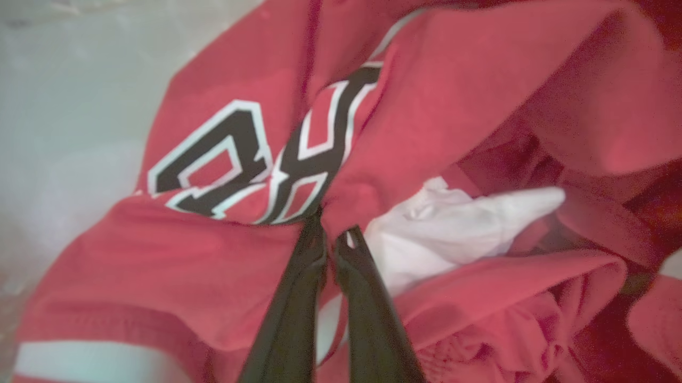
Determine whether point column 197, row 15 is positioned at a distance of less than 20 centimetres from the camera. yes
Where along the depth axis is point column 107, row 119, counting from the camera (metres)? Point column 107, row 119 sits about 0.148 metres away.
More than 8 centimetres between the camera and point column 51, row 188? yes
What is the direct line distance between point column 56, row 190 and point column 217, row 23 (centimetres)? Estimated: 14.8 centimetres.
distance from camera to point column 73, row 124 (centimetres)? 15.2 centimetres from the camera.
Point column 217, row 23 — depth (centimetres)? Maybe 14.6 centimetres.
